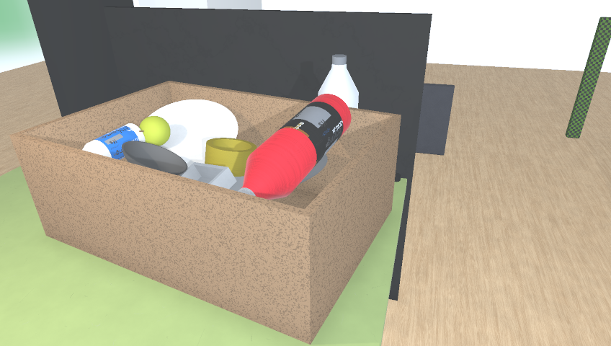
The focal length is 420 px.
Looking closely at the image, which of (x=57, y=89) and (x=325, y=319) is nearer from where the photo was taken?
(x=325, y=319)

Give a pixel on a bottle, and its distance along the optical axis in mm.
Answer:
(295, 148), 650 mm

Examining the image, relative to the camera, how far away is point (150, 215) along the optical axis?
25.69 inches

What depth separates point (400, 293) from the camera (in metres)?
1.60

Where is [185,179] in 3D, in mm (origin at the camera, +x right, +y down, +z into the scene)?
(-170, 9, 592)

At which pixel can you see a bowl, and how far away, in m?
(153, 157), 0.799 m

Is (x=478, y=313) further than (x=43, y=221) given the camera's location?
Yes

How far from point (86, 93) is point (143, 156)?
3.646ft

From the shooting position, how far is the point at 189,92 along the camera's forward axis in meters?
1.03

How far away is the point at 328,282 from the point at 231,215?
0.18 m

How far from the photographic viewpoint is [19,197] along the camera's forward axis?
98.8 centimetres

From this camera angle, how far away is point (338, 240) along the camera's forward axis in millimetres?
621

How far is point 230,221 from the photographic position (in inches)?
22.50

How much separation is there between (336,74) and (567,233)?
64.22 inches

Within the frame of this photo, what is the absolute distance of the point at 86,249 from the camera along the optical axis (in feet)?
2.60

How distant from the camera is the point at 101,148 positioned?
769 millimetres

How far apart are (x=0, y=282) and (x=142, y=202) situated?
324 mm

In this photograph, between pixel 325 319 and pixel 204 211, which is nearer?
pixel 204 211

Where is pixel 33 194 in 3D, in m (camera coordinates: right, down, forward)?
(-0.521, 0.042, 0.801)
